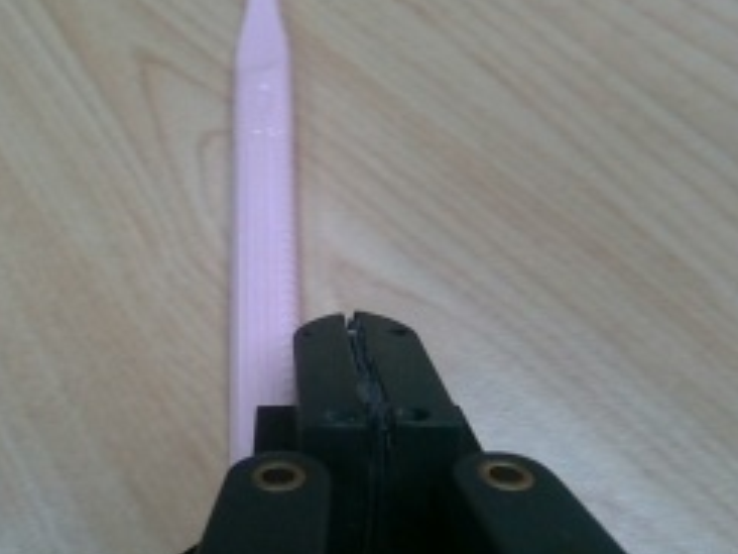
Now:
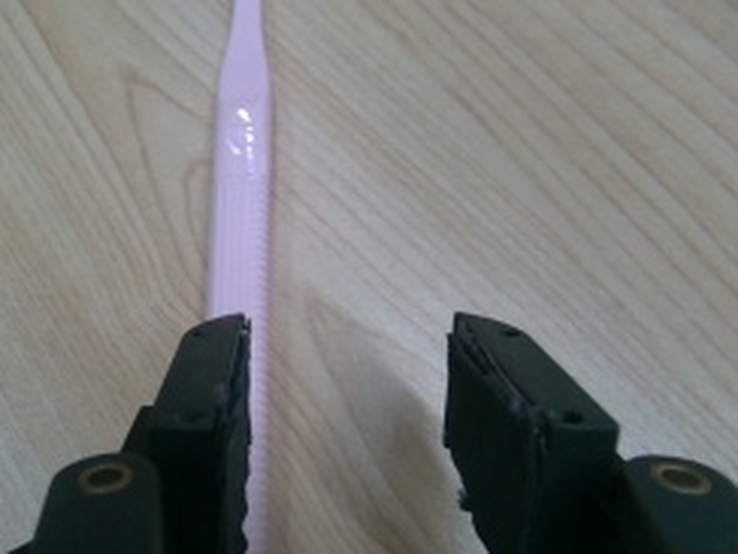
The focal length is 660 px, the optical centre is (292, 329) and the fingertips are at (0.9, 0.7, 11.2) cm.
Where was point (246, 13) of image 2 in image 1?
out of view
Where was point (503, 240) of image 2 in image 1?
[538, 196]
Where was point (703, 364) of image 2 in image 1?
out of view
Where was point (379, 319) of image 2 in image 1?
[410, 277]
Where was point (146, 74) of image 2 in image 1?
[160, 54]
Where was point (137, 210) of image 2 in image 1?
[150, 181]
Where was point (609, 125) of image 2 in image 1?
[642, 83]
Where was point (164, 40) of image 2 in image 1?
[179, 24]
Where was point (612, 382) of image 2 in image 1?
[670, 336]
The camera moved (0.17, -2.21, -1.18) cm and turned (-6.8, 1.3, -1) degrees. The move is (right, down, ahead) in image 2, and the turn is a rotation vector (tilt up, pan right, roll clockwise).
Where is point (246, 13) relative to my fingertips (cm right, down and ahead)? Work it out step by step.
Match in image 1: out of view, so can't triangulate
Depth ≈ 15.9 cm
Right of the camera = (x − centre x) × depth ÷ focal length = (246 − 292) × 15.9 ÷ 660 = -1.1 cm
Down from the camera = (y − centre y) × depth ÷ focal length = (13 − 329) × 15.9 ÷ 660 = -7.6 cm
Offset = (right, down, depth) − fingertips = (-1.1, -7.6, 15.9) − (0.9, 0.7, 11.2) = (-2.0, -8.3, 4.7) cm
Would closing now pinch that exact spot? no
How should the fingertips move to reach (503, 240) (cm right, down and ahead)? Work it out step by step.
Match in image 1: (538, 196)
Lens distortion: small
Without the rotation = (538, 196) rotated by (6.8, -1.3, 1) degrees = (531, 118)
Parallax in y = 118 − 240 = -122 px
Pixels from centre = 118 − 329 = -211 px
Depth = (focal length × move down − pixels from centre × move ahead) ÷ parallax = (660 × (-2.21) − (-211) × (-1.18)) ÷ (-122) = (-1458.6 − 248.98) ÷ (-122) = -1707.58 ÷ (-122) = 14.0 cm
Right of the camera = (x − centre x) × depth ÷ focal length = (503 − 292) × 14.0 ÷ 660 = 4.5 cm
Down from the camera = (y − centre y) × depth ÷ focal length = (240 − 329) × 14.0 ÷ 660 = -1.9 cm
Offset = (right, down, depth) − fingertips = (4.5, -1.9, 14.0) − (0.9, 0.7, 11.2) = (3.6, -2.6, 2.8) cm
Would closing now pinch that exact spot? no
